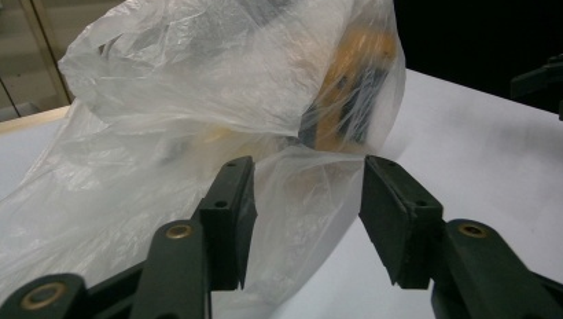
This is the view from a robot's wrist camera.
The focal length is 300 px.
Which is closer to the camera if you compare the spot at pixel column 444, row 189 and the spot at pixel column 376, row 76?
(a) the spot at pixel column 444, row 189 (b) the spot at pixel column 376, row 76
=> (b)
Estimate the distance between the camera and the spot at pixel column 180, row 249.
(a) 1.4 cm (b) 6.3 cm (c) 2.3 cm (d) 3.8 cm
=> (b)
quick check: the spot at pixel column 405, row 228 or the spot at pixel column 55, row 25 closer to cam?
(a) the spot at pixel column 405, row 228 (b) the spot at pixel column 55, row 25
=> (a)
Give the depth of the spot at pixel column 389, row 17 relative to the camera.
(a) 42.2 cm (b) 24.6 cm (c) 14.3 cm
=> (b)
Looking at this photo, what's the depth of the spot at pixel column 278, row 257?
(a) 11.3 cm (b) 2.8 cm (c) 5.7 cm (d) 22.6 cm
=> (d)
